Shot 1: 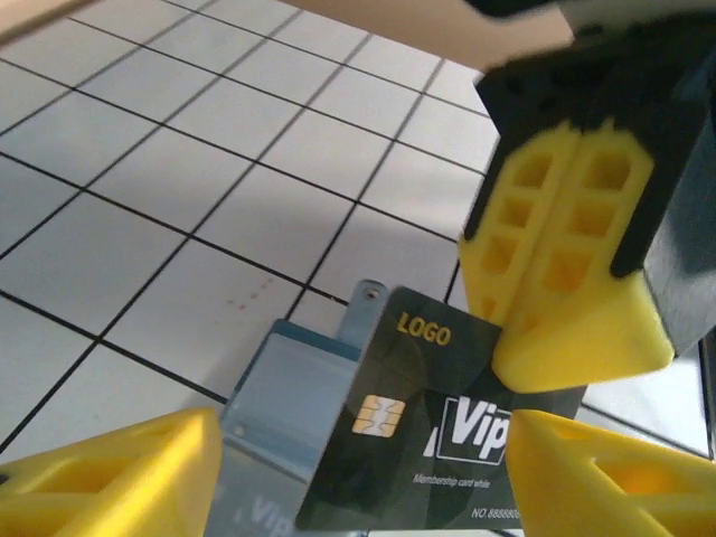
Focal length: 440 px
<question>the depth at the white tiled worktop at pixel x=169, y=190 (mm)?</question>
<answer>366 millimeters</answer>
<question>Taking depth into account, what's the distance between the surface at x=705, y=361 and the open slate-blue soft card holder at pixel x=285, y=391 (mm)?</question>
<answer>321 millimeters</answer>
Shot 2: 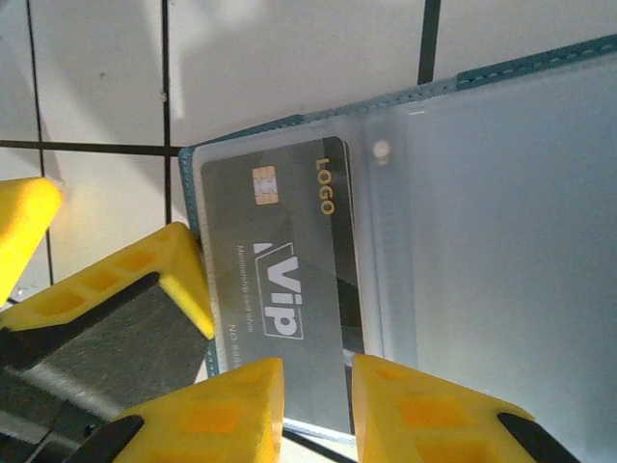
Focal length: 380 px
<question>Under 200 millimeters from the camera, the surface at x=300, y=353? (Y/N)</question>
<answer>Y</answer>
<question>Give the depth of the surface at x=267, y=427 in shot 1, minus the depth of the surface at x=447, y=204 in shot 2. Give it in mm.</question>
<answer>160 millimeters</answer>
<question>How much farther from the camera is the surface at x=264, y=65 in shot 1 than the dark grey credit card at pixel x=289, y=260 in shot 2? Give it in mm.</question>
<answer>378 millimeters</answer>
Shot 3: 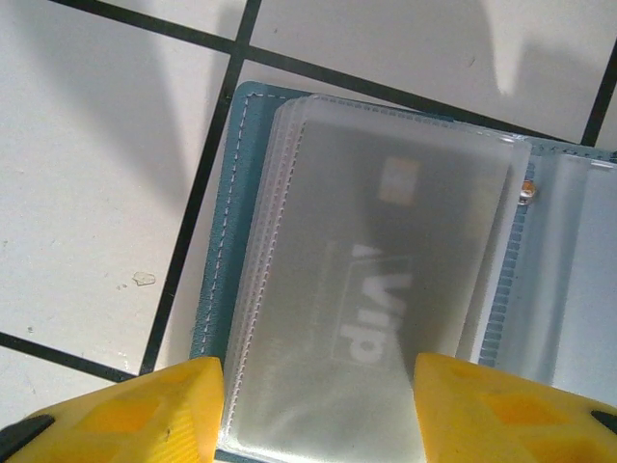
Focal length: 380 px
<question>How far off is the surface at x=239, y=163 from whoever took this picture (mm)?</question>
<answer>103 millimeters</answer>
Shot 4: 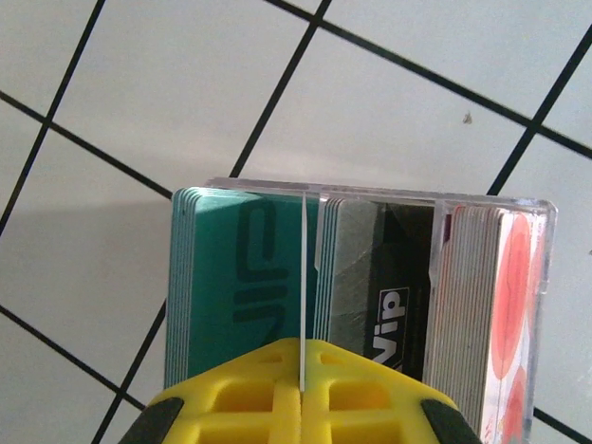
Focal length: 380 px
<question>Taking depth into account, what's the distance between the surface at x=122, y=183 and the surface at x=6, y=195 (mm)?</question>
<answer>68 millimeters</answer>
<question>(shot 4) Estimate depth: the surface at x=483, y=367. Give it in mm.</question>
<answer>103 millimeters</answer>
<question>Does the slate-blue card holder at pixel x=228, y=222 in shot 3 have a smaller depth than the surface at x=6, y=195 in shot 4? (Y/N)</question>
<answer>Y</answer>
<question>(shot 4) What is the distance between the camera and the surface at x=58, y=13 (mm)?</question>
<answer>183 millimeters</answer>
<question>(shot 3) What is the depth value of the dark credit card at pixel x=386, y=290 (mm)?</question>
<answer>98 millimeters</answer>
